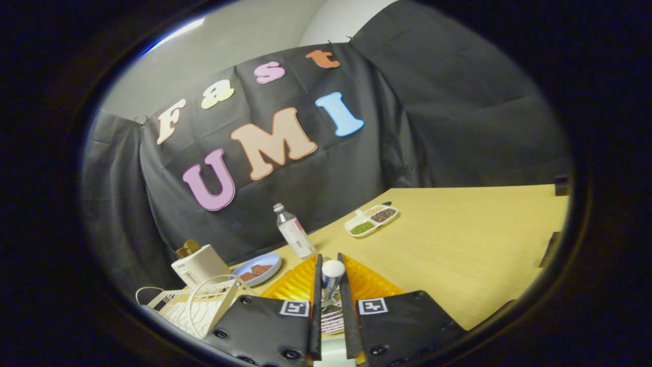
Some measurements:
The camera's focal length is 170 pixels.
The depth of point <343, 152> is 79.1 cm.
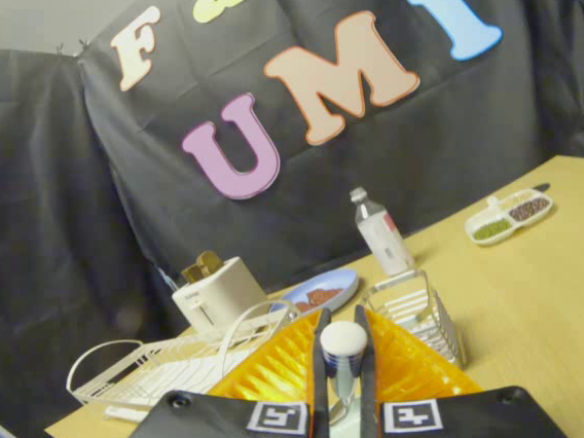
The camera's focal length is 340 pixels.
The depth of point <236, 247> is 110.6 cm.
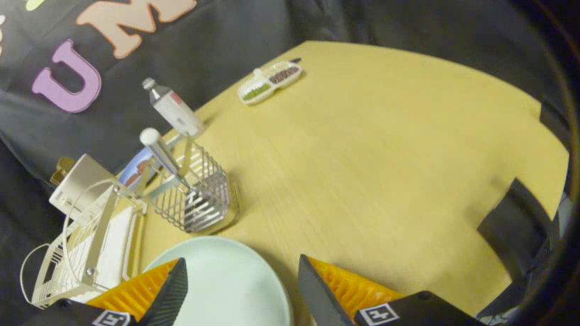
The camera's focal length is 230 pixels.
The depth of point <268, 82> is 49.5 cm.
